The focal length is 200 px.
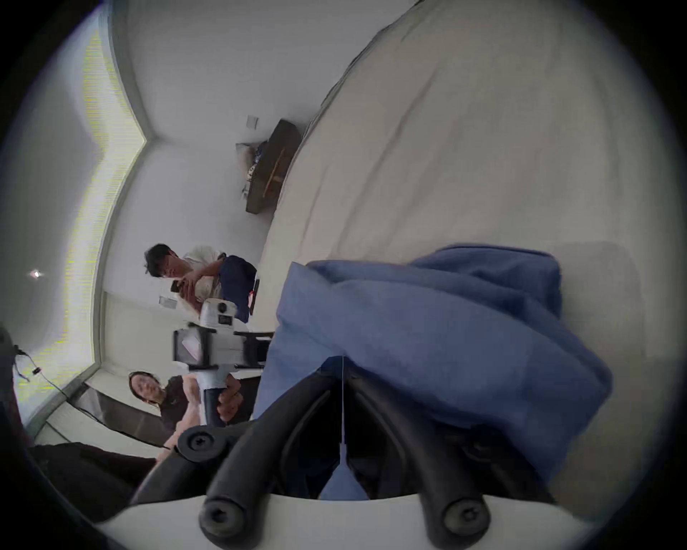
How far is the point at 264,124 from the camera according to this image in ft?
4.586

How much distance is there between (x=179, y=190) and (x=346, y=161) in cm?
239.5

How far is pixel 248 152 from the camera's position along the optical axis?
1612 mm

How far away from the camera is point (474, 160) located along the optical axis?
3.56 inches

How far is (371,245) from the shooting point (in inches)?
6.49

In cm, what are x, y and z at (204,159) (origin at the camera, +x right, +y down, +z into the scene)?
(-157.4, -131.1, 170.9)

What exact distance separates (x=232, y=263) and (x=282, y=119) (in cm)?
126.4

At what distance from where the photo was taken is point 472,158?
0.301 ft

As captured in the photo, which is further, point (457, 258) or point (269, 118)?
point (269, 118)

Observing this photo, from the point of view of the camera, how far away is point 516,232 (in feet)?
0.217

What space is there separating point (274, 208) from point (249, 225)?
1.125 feet

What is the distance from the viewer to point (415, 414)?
0.057 metres

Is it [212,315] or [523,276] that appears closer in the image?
[523,276]

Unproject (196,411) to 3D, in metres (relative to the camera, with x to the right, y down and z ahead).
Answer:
(-0.240, 0.224, 0.227)

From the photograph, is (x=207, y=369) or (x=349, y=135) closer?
(x=207, y=369)

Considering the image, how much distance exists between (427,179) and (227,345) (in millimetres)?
262

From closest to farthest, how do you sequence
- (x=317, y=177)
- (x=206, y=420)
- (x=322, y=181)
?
(x=206, y=420)
(x=322, y=181)
(x=317, y=177)

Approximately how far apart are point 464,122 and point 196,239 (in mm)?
2443

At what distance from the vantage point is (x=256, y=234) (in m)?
2.152

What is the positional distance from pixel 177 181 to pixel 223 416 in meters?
2.504

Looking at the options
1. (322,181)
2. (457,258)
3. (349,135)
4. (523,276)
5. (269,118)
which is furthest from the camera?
(269,118)

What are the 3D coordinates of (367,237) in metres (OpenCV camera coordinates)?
(0.021, -0.033, 0.173)

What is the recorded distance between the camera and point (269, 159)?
132.4cm
